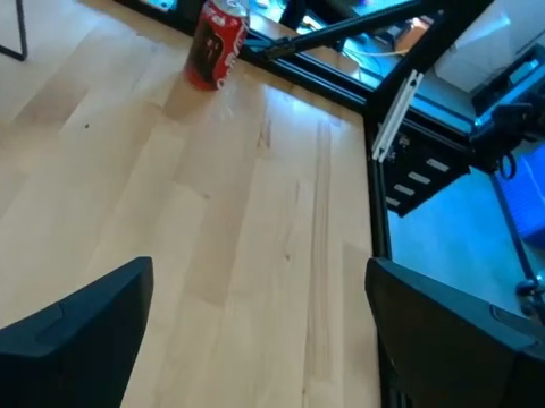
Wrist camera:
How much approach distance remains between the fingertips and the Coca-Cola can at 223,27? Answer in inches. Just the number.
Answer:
16.4
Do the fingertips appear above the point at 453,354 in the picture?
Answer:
yes
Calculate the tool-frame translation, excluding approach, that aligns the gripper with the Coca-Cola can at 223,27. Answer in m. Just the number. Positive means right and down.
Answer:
(-0.014, -0.112)
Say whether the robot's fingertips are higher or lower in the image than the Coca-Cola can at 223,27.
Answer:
lower
